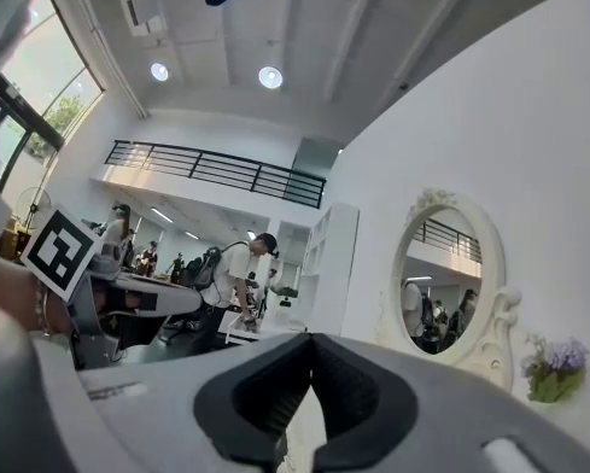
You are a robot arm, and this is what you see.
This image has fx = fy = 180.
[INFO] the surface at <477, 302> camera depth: 0.36 meters
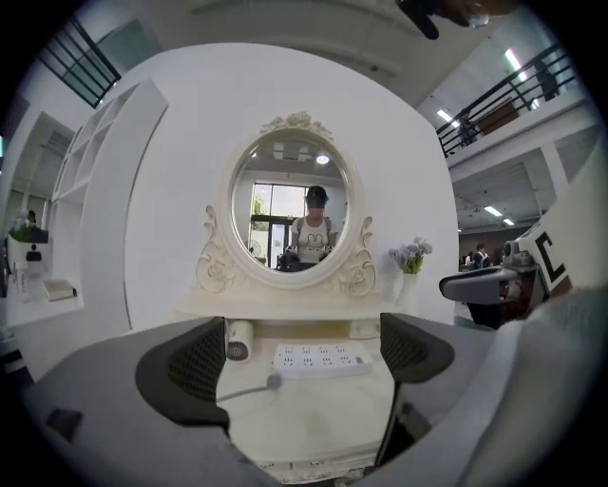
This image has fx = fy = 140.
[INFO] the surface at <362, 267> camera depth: 0.52 meters
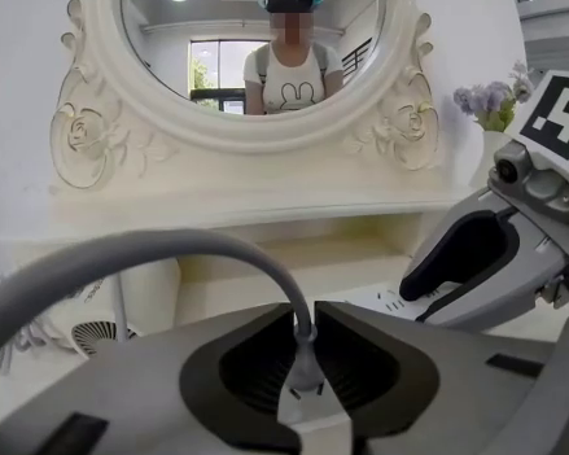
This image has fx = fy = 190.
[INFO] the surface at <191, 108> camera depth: 0.21 meters
